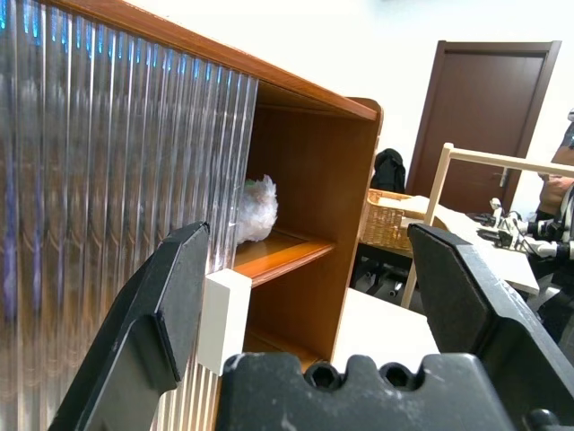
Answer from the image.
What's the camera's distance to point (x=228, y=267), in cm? The distance from the camera to point (x=228, y=267) is 26.8 centimetres.
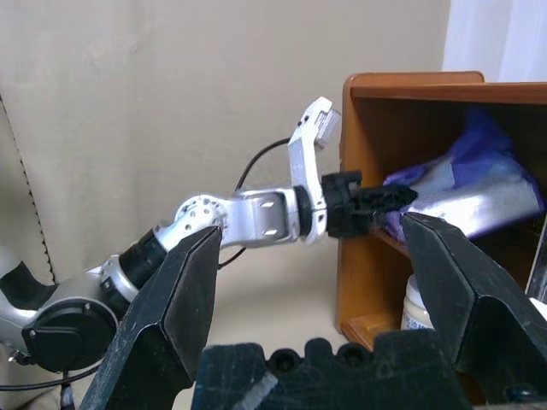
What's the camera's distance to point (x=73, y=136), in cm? The distance from the camera to point (x=73, y=136) is 67.0 centimetres.
